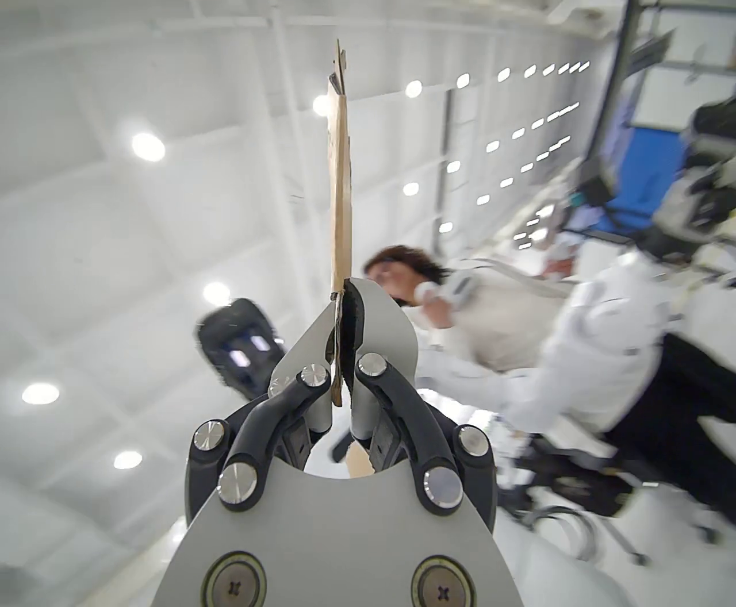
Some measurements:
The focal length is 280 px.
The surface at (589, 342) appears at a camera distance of 36.8cm.
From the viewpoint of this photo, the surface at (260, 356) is 67.7cm away.
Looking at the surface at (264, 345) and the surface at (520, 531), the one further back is the surface at (264, 345).
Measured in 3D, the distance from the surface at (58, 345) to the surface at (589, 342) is 473.8cm.
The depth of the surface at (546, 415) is 49.0cm.
